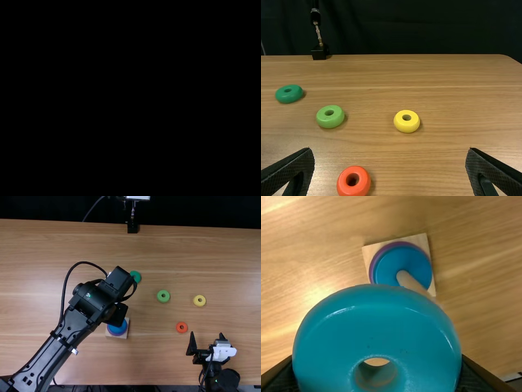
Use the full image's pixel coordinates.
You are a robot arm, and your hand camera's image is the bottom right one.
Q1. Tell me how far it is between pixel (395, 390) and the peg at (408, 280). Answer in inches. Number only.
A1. 5.8

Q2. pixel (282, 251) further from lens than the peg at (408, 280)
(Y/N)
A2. Y.

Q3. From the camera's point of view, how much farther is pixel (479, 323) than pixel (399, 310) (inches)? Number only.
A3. 10.2

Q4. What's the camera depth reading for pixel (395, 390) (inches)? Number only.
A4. 3.1

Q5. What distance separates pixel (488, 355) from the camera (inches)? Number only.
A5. 13.4

